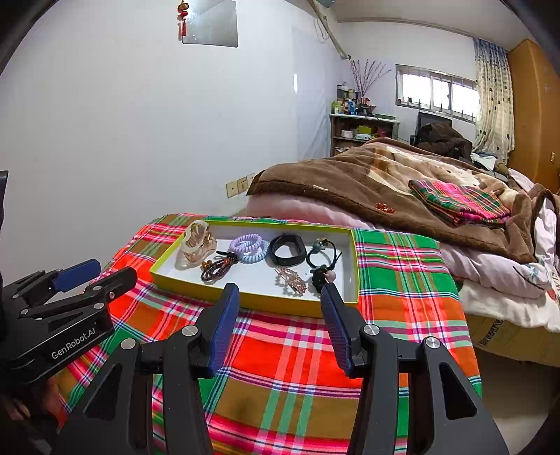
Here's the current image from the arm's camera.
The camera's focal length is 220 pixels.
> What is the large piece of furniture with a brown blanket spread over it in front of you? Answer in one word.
Bed
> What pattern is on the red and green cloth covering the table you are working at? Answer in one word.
Plaid
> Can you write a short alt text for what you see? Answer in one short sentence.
A tray of hair accessories sits on a cloth-covered table in front of a bed.
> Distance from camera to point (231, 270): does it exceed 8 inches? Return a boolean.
true
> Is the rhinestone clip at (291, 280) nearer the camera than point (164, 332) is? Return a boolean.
false
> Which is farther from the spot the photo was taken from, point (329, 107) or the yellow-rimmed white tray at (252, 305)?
point (329, 107)
